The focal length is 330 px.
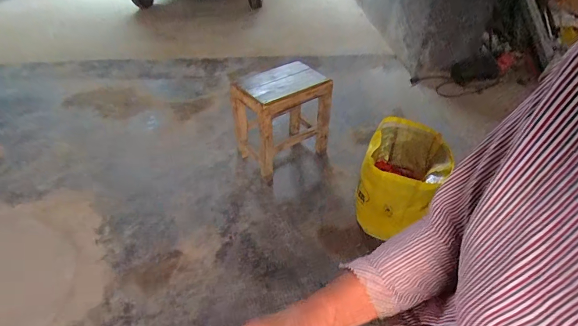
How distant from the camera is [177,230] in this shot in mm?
915

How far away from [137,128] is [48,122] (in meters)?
0.335

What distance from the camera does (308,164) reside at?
113.9 cm

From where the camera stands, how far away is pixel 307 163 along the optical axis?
1138 mm

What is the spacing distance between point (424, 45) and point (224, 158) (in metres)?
1.020

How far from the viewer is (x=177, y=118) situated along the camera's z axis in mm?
1416

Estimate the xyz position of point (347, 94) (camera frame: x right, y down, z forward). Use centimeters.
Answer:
(25.8, -30.2, 147.5)

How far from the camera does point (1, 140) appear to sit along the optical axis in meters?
1.277

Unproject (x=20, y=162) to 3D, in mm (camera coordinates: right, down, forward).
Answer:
(-925, -1, 1146)

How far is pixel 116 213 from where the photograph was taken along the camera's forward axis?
3.198 feet

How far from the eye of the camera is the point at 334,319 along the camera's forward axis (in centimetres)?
37.1

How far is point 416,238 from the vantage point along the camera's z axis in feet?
1.319

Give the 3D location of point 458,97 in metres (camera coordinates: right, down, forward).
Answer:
(0.770, -0.295, 1.507)

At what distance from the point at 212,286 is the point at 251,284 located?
0.312ft

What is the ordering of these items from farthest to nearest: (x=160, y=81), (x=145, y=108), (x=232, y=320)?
(x=160, y=81) > (x=145, y=108) > (x=232, y=320)

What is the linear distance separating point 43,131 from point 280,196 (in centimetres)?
97.2

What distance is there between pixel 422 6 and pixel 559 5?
25.00 inches

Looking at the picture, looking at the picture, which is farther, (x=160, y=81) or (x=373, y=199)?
(x=160, y=81)

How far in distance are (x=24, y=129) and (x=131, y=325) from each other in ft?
3.220

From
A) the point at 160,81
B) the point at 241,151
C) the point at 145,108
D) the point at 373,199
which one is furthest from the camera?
the point at 160,81

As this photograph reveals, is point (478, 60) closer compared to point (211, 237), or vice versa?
point (211, 237)

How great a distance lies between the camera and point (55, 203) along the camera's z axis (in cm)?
101.4

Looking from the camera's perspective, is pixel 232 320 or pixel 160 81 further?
pixel 160 81
